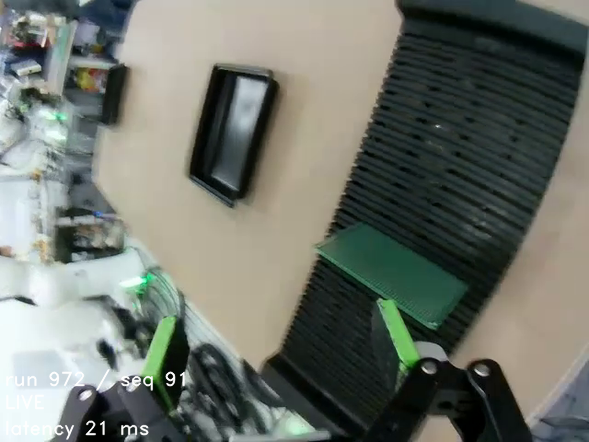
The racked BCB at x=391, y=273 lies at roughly 26.6 cm from the camera.
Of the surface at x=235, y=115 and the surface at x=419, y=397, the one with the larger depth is the surface at x=235, y=115.
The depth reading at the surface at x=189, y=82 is 55.4 cm.
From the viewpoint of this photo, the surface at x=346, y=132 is 35.6 cm away.
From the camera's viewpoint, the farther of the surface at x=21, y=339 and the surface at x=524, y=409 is the surface at x=21, y=339.
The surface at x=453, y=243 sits 27.4 cm from the camera.
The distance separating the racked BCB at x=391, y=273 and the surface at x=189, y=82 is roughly 50.3 cm.
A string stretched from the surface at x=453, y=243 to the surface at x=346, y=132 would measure 16.8 cm.
